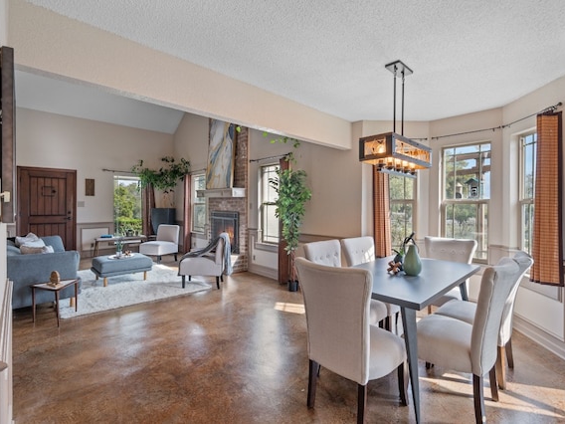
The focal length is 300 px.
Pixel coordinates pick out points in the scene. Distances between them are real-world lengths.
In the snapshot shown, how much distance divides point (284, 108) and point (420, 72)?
1444mm

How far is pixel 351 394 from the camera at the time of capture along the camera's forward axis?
2.18 m

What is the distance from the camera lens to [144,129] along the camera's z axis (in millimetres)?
8570

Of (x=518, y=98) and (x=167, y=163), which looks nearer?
(x=518, y=98)

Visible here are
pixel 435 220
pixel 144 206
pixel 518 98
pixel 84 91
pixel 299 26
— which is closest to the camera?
pixel 299 26

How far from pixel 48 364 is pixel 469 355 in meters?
3.24

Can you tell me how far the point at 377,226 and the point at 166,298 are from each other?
10.5 ft

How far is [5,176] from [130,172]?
7.53 metres

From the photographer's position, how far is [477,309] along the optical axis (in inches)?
70.4

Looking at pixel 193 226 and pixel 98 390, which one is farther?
pixel 193 226

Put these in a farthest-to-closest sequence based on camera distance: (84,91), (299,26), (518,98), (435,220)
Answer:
(84,91) > (435,220) > (518,98) > (299,26)

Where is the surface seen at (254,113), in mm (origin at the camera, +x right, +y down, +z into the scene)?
(-293, -1022, 3186)

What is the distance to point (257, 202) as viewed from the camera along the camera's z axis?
5.93m

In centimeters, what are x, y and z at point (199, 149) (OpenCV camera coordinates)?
(-213, -160, 790)

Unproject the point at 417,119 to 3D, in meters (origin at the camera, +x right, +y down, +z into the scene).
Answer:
(1.93, -1.32, 4.32)

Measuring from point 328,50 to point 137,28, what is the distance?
1.43 m

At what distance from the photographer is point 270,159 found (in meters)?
5.60

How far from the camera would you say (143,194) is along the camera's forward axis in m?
8.44

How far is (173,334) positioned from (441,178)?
156 inches

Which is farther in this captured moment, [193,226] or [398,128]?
[193,226]

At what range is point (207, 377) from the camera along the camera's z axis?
2.42 meters

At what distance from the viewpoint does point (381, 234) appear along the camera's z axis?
167 inches

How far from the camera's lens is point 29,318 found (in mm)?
3650
